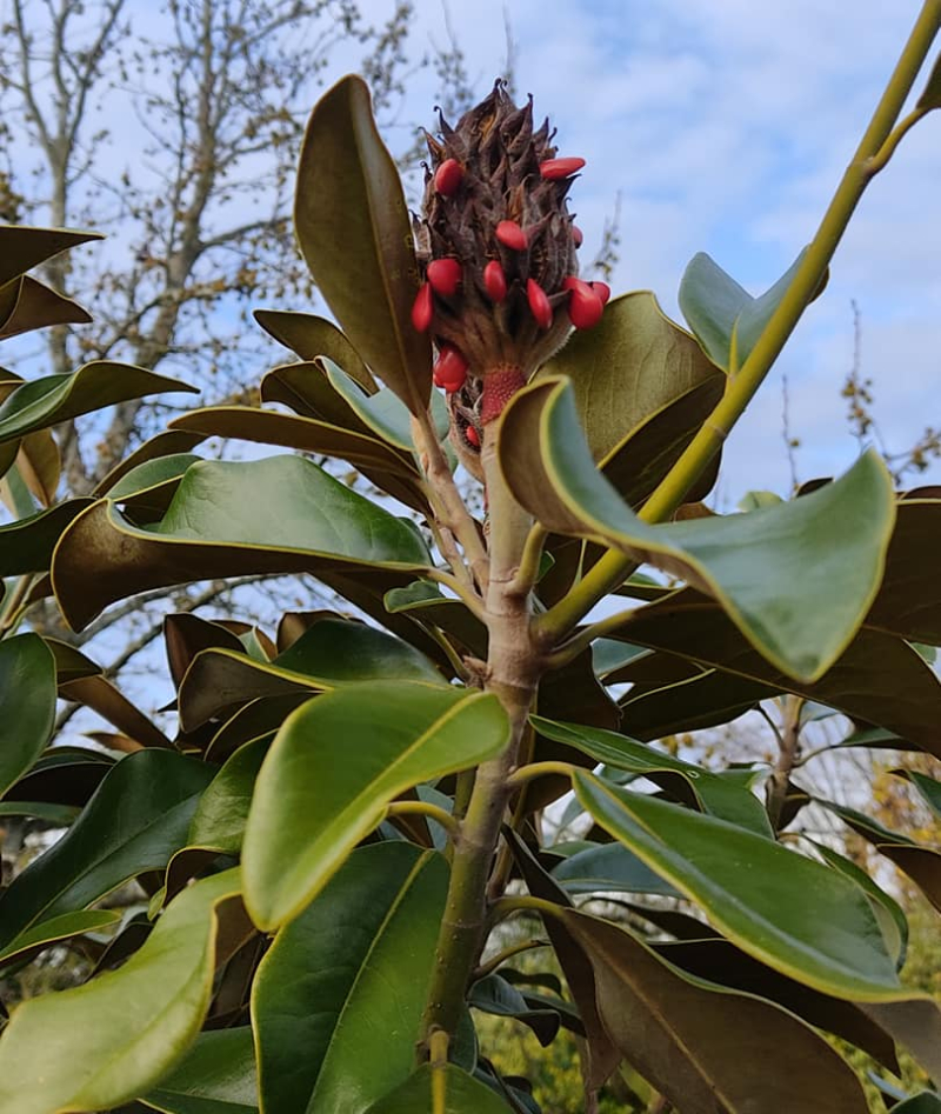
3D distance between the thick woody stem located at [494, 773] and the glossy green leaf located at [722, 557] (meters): 0.12
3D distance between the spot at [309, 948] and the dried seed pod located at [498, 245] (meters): 0.21
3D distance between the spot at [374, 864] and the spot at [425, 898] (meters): 0.02
